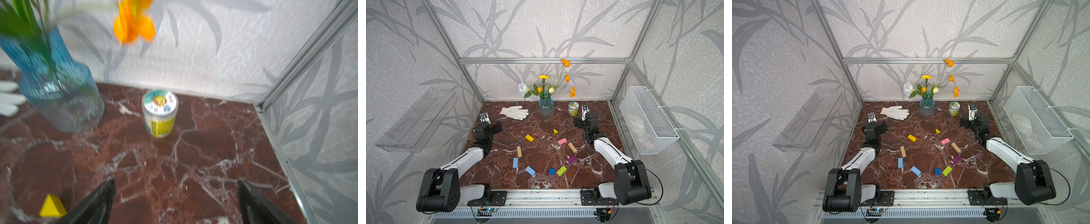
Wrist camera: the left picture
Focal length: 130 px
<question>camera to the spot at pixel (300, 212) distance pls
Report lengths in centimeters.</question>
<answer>approx. 27cm</answer>
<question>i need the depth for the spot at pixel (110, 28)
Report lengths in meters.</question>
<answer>approx. 0.36m</answer>
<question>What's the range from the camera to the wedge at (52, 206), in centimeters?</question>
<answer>approx. 20cm</answer>
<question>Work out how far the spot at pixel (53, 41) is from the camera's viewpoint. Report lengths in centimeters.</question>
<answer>approx. 22cm</answer>
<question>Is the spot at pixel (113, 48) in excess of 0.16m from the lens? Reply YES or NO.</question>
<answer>YES</answer>
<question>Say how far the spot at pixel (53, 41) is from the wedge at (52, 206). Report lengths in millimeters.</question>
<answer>approx. 259mm</answer>
